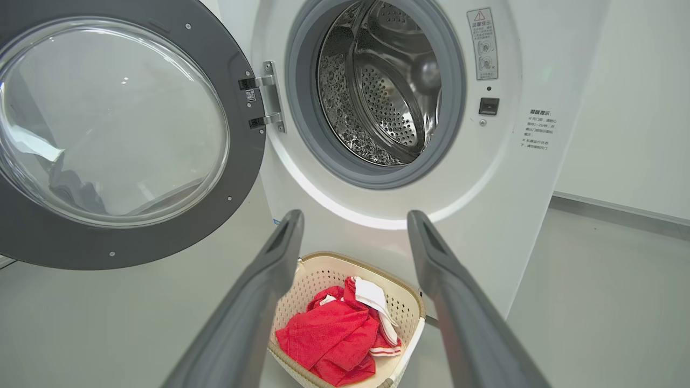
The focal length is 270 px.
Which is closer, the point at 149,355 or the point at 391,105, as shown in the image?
the point at 149,355

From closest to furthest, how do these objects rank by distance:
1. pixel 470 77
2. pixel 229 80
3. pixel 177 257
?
pixel 470 77, pixel 229 80, pixel 177 257

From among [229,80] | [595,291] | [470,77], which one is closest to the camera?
[470,77]

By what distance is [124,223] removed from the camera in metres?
0.340

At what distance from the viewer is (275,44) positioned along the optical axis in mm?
458

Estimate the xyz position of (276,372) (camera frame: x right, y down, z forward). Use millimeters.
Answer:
(-123, 338, 494)

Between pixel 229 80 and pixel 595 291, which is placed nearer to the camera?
pixel 229 80

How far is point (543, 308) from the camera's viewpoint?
22.17 inches

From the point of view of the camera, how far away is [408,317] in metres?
0.481

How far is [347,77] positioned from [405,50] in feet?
0.557

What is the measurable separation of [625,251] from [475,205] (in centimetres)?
67.7

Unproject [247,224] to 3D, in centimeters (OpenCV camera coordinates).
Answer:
(-32.7, 11.0, 92.2)

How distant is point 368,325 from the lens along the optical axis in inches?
19.24

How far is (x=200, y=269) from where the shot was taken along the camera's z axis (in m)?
0.755

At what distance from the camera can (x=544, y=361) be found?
18.41 inches

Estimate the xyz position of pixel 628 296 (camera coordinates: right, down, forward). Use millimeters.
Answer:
(653, 235, 567)

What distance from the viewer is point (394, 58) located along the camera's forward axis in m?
0.700

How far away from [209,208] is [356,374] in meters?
0.386

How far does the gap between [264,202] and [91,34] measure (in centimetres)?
75.6

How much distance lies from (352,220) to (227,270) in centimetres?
43.2

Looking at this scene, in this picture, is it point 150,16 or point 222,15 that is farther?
point 222,15

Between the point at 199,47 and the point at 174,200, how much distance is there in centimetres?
23.3

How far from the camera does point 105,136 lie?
329mm
